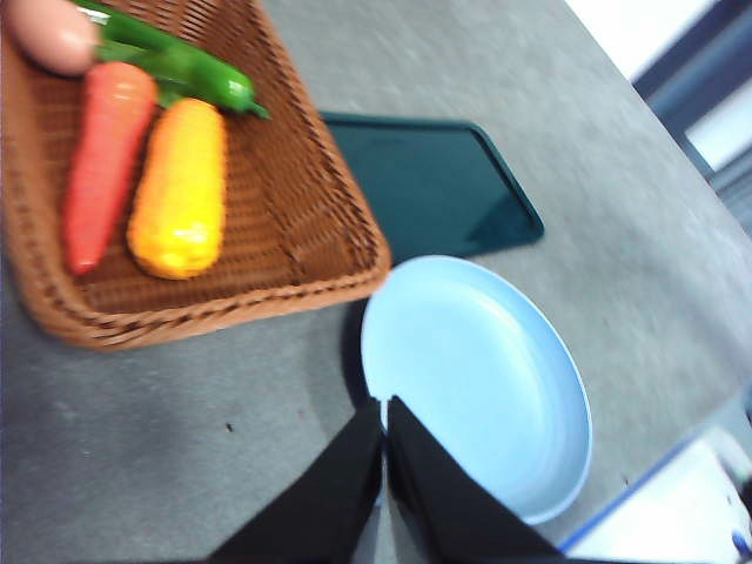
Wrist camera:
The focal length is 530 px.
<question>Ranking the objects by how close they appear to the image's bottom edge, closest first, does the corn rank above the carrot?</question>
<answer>yes</answer>
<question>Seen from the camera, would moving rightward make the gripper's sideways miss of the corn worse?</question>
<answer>yes</answer>
